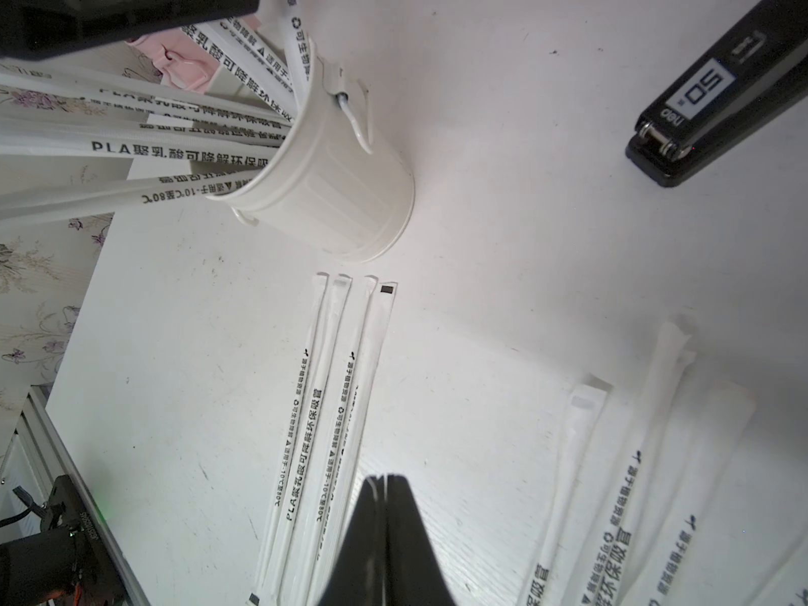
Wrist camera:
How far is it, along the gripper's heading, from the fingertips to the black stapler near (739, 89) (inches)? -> 3.9
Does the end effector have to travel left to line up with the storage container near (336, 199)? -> Yes.
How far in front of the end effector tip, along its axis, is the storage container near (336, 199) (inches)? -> 5.3
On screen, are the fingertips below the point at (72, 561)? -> No.
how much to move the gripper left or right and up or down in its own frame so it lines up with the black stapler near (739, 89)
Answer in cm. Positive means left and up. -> (-14.6, 9.8)
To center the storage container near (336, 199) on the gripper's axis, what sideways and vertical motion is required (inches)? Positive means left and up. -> (1.0, 1.9)
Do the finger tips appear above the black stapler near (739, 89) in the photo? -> No.
